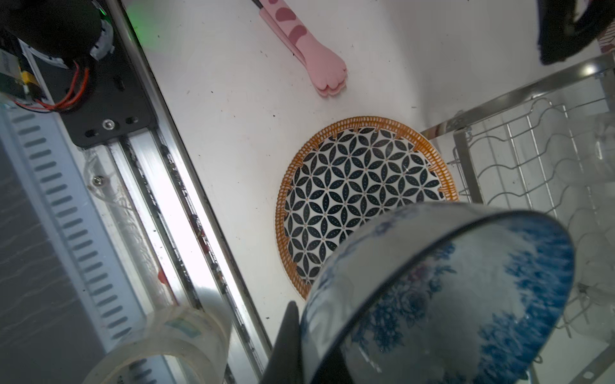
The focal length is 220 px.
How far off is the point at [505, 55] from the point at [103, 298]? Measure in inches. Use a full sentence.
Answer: The point at [505, 55] lies at a distance from the point at [103, 298] of about 23.7 inches.
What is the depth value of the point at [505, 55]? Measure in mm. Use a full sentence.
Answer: The point at [505, 55] has a depth from the camera of 339 millimetres.
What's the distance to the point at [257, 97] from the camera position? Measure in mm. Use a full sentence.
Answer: The point at [257, 97] sits 249 millimetres from the camera.
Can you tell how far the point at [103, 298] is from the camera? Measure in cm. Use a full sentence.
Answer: The camera sees the point at [103, 298] at a depth of 20.7 centimetres.
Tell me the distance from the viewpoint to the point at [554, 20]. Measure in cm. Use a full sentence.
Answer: The point at [554, 20] is at a depth of 9.3 centimetres.
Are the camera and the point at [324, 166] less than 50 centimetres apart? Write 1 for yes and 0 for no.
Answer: 1
